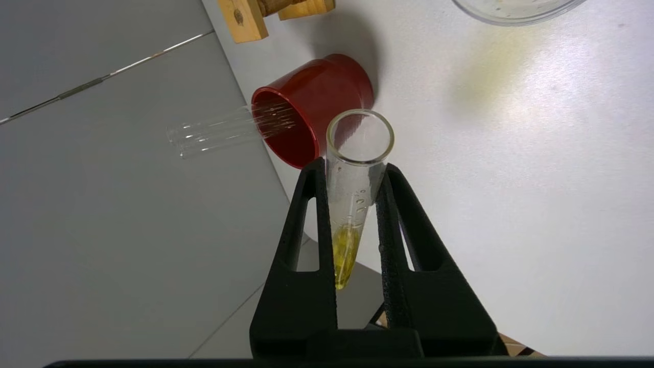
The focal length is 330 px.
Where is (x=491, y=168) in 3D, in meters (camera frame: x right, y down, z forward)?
(0.142, -0.011, 0.278)

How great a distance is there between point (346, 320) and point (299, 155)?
691mm

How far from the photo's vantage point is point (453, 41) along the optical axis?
0.777 feet

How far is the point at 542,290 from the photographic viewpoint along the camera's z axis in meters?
0.320

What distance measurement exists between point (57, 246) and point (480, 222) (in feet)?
1.508

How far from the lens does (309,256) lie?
695 millimetres

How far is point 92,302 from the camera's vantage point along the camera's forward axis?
0.411 m

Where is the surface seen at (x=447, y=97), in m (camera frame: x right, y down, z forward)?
(0.101, -0.068, 0.266)

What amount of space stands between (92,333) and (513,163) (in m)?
0.520

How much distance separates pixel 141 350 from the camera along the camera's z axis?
473 mm

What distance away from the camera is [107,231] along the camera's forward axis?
15.92 inches

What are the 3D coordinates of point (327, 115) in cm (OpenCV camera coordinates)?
(0.3, -5.4, 27.1)

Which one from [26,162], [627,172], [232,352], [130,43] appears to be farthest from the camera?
[232,352]

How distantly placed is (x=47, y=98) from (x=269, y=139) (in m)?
0.235

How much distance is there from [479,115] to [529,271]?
170 millimetres

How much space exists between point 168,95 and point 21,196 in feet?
0.615

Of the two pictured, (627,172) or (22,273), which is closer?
(627,172)

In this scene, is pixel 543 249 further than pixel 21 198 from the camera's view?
No

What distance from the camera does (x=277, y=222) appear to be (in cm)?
60.3

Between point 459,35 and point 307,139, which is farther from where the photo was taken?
point 307,139

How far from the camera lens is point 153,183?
1.411 ft

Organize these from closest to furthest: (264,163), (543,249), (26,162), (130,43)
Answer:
(543,249), (26,162), (130,43), (264,163)

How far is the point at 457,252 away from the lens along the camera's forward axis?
37.2cm
